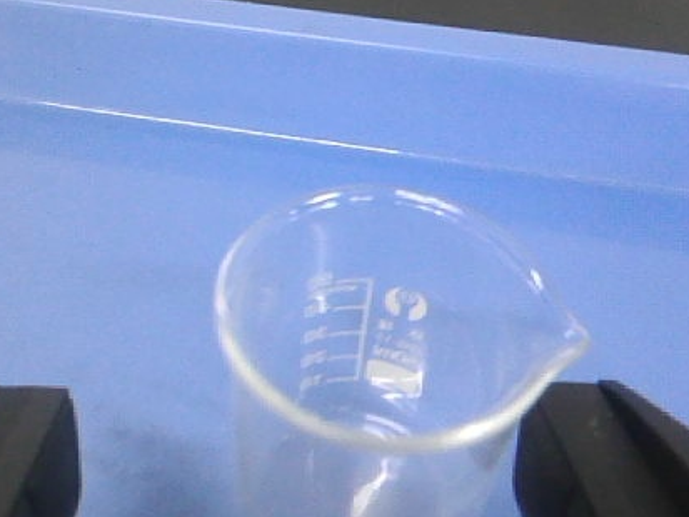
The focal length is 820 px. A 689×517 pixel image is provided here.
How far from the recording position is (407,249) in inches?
7.68

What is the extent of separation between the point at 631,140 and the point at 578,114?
1.5 centimetres

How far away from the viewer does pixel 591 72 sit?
0.679ft

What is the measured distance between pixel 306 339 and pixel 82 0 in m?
0.113

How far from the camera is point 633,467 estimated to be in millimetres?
93

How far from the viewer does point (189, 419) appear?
0.557 feet

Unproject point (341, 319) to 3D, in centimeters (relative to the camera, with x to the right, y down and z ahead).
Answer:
(-0.1, 1.4, 18.7)

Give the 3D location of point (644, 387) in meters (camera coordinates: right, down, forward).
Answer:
(0.066, 0.028, 0.187)

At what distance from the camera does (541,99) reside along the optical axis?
21.1cm

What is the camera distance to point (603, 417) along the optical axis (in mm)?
101

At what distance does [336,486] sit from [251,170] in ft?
0.349

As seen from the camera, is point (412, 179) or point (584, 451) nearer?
point (584, 451)

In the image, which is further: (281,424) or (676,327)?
(676,327)

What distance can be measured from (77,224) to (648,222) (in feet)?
0.481

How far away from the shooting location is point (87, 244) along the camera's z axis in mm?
201

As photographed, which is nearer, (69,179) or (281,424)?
(281,424)

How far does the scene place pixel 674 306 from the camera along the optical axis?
0.206 metres

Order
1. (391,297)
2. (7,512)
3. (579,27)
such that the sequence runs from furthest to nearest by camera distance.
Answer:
(579,27)
(391,297)
(7,512)

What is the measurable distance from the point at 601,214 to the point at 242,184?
94 millimetres

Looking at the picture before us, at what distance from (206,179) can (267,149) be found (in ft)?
0.061

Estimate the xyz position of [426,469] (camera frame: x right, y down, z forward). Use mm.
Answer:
(12, 32, 127)

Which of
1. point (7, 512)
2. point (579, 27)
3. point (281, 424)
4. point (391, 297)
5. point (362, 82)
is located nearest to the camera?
point (7, 512)

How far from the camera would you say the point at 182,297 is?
0.192m
